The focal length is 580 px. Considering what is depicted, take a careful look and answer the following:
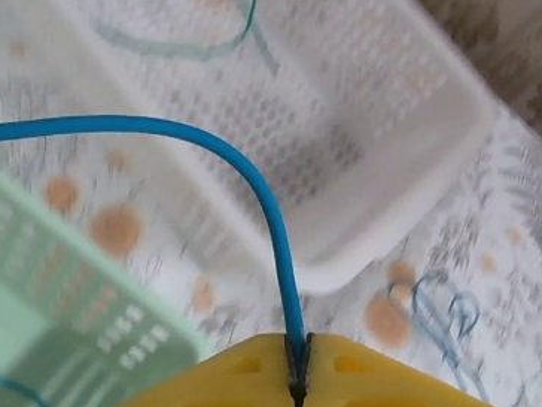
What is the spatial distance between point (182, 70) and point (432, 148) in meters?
0.194

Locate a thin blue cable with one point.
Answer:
[101, 122]

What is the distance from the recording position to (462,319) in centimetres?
46.1

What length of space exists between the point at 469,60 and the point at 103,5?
45.6 cm

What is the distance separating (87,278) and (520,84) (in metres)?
0.588

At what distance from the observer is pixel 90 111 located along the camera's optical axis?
37.9cm

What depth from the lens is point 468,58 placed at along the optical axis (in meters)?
0.691

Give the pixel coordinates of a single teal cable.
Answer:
(253,6)

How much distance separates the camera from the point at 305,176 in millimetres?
443

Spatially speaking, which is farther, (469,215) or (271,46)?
(469,215)

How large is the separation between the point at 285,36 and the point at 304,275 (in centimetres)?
28.2

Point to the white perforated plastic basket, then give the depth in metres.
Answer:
(401,139), 0.460 metres

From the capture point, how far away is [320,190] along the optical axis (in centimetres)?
44.3

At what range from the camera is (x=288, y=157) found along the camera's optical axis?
17.44 inches

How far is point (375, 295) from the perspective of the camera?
0.430 meters

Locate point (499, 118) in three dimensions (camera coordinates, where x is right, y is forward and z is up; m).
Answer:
(0.252, 0.626, 0.094)

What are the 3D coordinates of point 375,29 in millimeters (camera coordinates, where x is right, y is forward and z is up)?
(84, 450, 139)

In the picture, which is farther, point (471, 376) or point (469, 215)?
point (469, 215)

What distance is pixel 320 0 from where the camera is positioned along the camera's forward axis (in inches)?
18.36

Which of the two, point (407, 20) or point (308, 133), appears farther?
point (308, 133)
